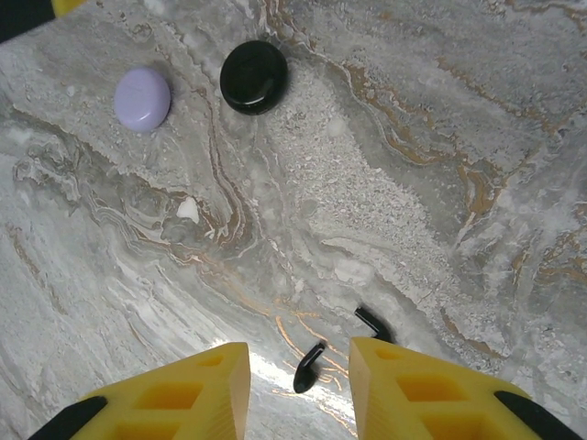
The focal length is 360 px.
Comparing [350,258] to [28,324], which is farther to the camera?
[28,324]

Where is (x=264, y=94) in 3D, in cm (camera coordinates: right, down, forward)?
(-1.9, -8.1, 23.1)

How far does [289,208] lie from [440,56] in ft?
0.426

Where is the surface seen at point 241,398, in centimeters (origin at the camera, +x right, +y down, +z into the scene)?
(-1.2, 4.1, 8.3)

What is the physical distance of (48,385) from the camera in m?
0.328

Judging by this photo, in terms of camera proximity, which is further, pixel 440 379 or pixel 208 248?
pixel 208 248

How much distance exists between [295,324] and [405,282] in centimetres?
7.7

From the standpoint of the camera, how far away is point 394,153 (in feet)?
0.710

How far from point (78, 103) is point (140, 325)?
211mm

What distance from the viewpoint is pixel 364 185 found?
22.3 cm

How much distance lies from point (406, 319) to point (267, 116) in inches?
6.35

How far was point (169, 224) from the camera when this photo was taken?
281 millimetres

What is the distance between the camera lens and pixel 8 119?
1.199ft

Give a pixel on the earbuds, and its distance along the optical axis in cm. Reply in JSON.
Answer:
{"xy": [371, 321], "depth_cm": 21.4}

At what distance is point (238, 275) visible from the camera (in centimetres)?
25.5

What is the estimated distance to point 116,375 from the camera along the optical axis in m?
0.296

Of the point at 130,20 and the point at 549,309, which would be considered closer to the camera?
the point at 549,309

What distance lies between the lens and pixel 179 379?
7.1cm
